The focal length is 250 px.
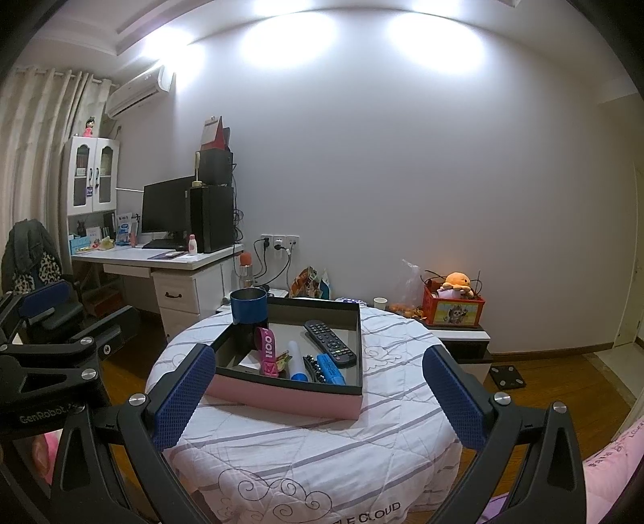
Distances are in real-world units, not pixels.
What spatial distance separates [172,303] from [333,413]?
1.099 metres

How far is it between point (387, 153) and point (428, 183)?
283 millimetres

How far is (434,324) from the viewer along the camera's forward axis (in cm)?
119.7

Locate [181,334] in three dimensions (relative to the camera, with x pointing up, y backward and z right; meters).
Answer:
(-0.120, -0.454, -0.285)

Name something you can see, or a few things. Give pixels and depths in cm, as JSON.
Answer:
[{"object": "black remote", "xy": [330, 344], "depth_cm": 42.3}, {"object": "pink-walled tray", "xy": [282, 393], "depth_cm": 28.0}, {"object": "round quilt-covered desk", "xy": [306, 439], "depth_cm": 23.9}]

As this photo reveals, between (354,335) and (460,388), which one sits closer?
(460,388)

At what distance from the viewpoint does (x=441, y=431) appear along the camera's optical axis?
236 millimetres

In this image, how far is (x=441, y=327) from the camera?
1.179 meters

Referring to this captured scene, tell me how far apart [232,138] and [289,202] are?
0.589 metres

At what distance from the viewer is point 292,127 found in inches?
49.54

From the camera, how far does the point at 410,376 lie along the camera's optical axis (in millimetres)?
362

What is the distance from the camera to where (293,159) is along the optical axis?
4.295 ft

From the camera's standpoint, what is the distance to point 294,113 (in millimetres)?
1232

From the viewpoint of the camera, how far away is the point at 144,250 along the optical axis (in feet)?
4.305

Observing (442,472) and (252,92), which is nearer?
(442,472)

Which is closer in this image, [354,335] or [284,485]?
[284,485]

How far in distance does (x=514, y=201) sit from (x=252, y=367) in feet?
5.383

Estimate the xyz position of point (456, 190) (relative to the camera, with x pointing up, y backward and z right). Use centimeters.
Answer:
(49.3, -118.6, 78.8)
